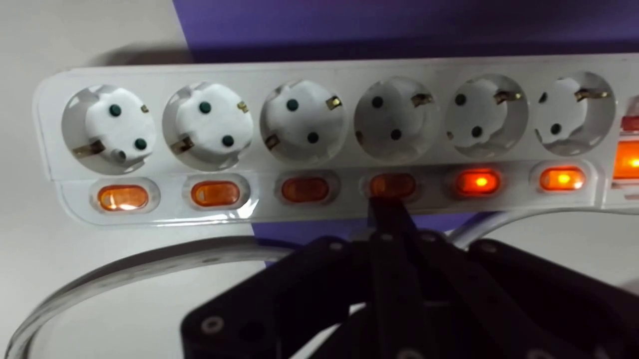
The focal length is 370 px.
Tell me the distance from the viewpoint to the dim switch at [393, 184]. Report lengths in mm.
That's 176 mm.
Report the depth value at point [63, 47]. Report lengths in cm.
Depth: 18.4 cm.
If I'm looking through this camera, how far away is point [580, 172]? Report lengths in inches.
Maybe 7.1 in.
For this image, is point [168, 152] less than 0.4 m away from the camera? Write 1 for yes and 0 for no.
1
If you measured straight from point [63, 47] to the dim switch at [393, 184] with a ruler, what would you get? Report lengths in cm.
Approximately 17.8 cm.
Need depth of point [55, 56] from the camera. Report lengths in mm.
185 mm or so.
